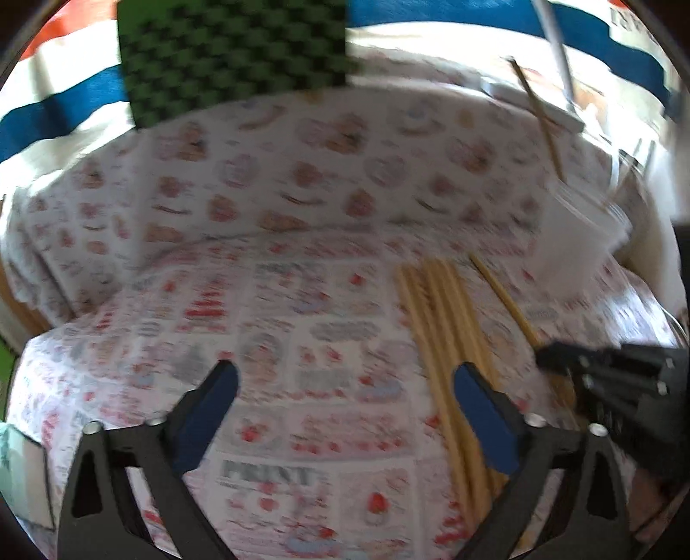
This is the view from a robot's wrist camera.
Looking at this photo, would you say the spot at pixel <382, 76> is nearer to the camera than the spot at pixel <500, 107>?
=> no
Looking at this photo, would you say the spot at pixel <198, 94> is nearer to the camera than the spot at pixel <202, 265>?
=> yes
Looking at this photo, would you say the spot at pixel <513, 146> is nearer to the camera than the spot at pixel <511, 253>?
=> yes
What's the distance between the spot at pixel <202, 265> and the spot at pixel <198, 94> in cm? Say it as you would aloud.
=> sixteen centimetres
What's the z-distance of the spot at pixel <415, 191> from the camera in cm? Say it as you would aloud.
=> twenty-five centimetres
